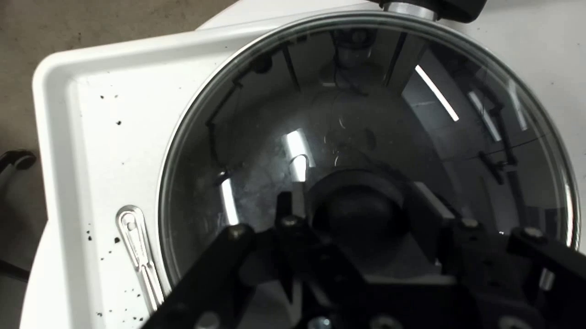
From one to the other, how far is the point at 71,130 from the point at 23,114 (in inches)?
44.61

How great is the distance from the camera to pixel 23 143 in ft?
3.96

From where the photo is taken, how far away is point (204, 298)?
0.09 metres

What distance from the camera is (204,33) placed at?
32.4cm

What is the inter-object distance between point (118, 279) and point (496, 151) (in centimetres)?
37.4

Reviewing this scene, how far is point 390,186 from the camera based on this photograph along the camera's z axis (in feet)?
0.57

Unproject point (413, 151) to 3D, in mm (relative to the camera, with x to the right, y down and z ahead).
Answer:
(77, -9, 218)

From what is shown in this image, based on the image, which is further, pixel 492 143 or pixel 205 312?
pixel 492 143

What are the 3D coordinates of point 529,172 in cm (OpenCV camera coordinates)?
(14.6, 0.4, 20.8)

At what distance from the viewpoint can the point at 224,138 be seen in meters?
0.23

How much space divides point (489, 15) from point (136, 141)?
1.195ft

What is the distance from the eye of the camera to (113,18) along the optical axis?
117.7 cm

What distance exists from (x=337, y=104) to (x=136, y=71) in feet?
0.79

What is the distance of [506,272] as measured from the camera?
3.66 inches

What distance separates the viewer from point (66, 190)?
347 mm

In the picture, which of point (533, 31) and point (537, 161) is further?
point (533, 31)

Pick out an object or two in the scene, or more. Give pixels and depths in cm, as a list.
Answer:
- lid (348, 109): 22.4 cm

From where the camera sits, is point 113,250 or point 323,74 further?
point 113,250
